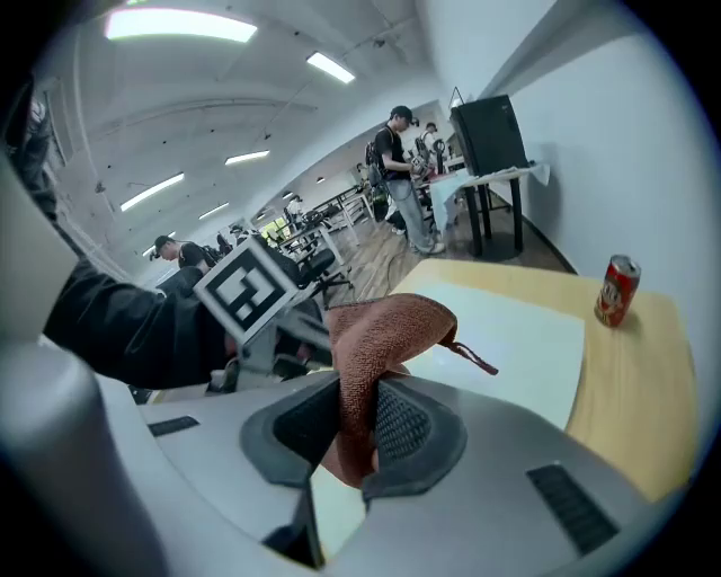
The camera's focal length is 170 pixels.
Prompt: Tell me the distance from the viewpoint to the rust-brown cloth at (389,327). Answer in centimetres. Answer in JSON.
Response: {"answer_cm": 9.1}

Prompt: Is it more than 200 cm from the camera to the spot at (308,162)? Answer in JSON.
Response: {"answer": true}

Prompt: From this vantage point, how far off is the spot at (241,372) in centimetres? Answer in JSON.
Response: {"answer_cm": 13.7}

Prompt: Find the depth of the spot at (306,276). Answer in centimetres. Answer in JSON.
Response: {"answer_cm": 179.3}

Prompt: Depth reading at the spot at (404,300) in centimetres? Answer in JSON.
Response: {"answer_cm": 9.9}

